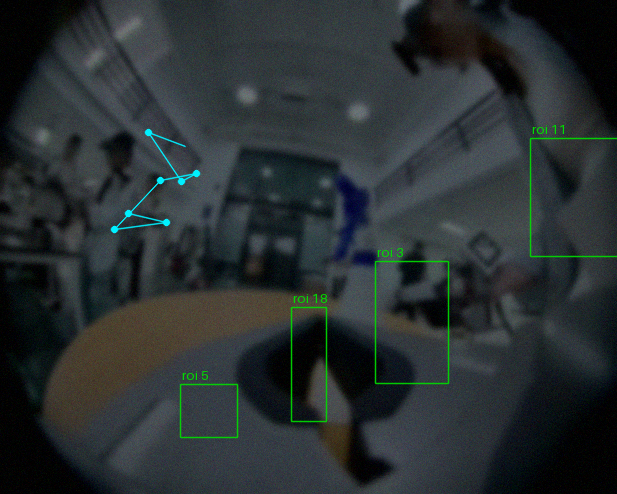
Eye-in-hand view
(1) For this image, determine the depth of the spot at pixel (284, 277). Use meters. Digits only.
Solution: 3.55
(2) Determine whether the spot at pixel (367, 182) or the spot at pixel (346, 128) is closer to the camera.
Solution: spot at pixel (346, 128)
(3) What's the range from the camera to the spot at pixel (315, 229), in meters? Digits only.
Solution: 3.82
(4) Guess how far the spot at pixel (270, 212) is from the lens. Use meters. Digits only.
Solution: 3.68
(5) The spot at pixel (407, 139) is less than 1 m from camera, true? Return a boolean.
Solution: false
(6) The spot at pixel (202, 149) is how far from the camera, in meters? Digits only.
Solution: 2.94
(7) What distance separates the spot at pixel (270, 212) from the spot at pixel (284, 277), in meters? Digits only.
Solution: 1.71
